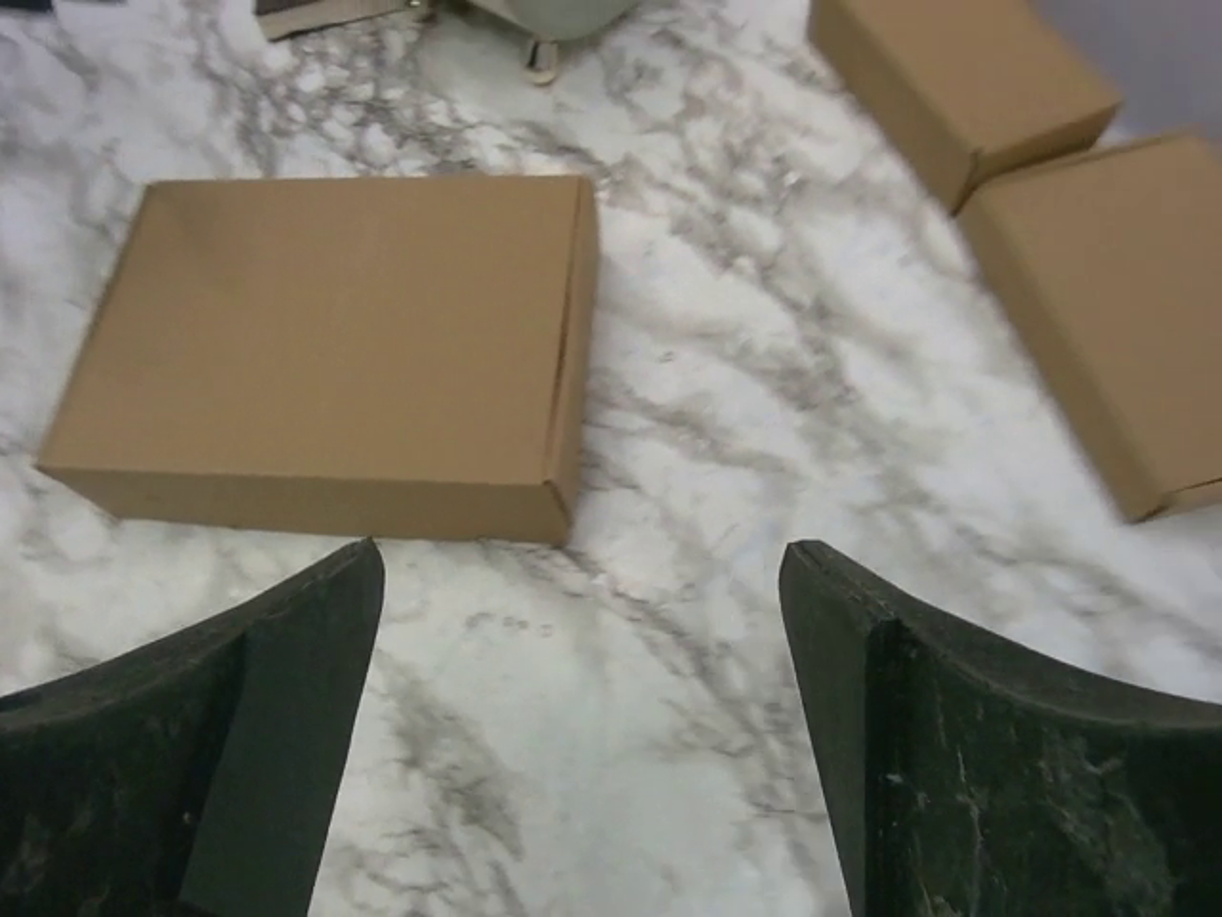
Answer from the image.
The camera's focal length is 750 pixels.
The box @ [333, 354] remains still. In the picture, must the cardboard @ [969, 85] travel down or up to get to it?
Down.

The box @ [333, 354] wider than 40 centimetres? Answer yes or no.
No.

Across the image, toward the box @ [333, 354], which way does the cardboard @ [969, 85] need to go? Left or right?
Left.

